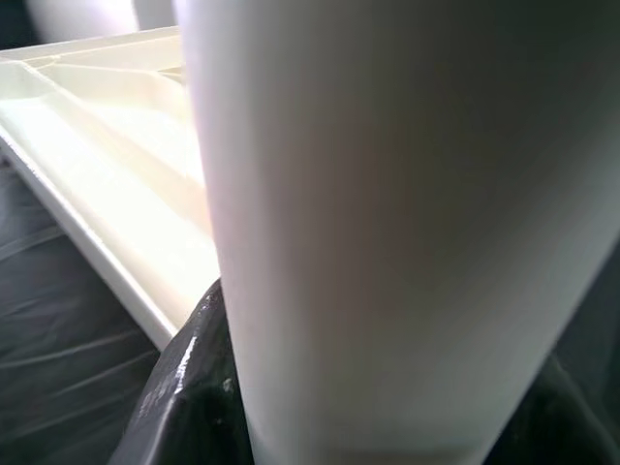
Is distance camera to the surface at (437,223) smaller than 0.8 inches?
Answer:
no
Is distance camera to the surface at (357,230) smaller than 2.5 inches?
Answer:
yes
Is distance camera to the surface at (237,141) smaller than 1.1 inches?
Answer:
no
Is distance camera to the surface at (196,343) smaller than 5 inches?
Answer:
yes
